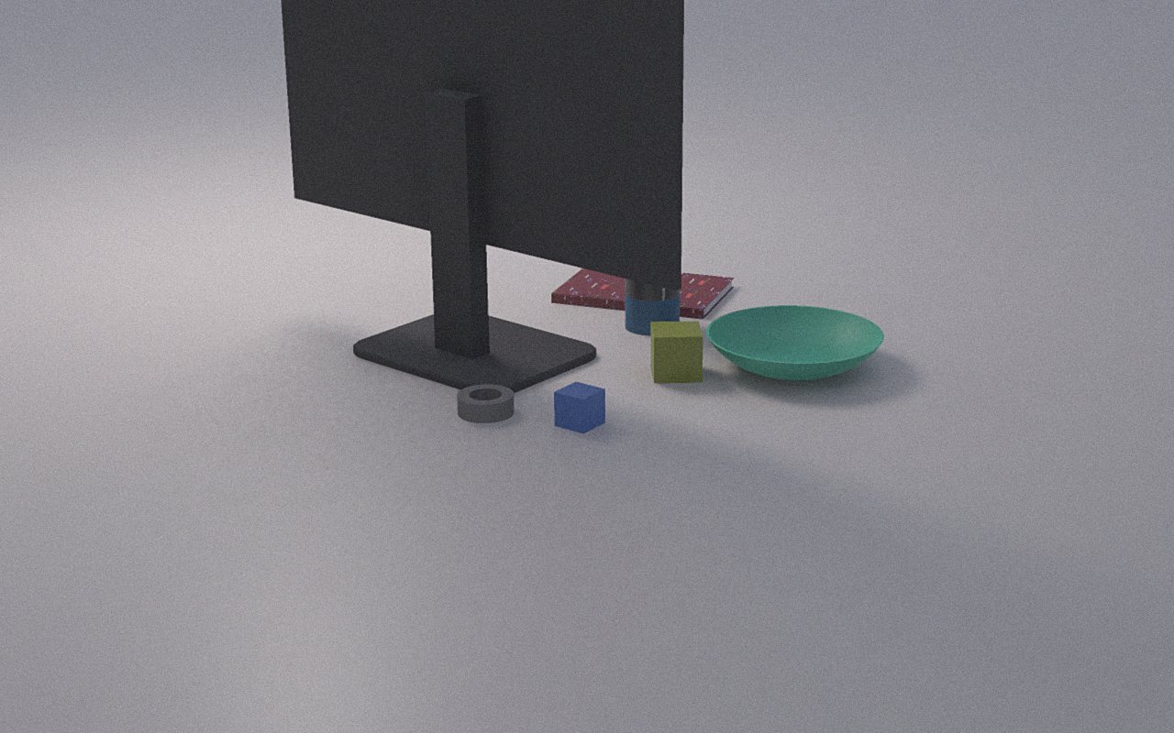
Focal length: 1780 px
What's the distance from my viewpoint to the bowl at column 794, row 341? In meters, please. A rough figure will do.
1.9 m
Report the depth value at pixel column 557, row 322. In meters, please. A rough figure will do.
2.0 m
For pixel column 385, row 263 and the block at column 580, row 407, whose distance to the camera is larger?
Pixel column 385, row 263
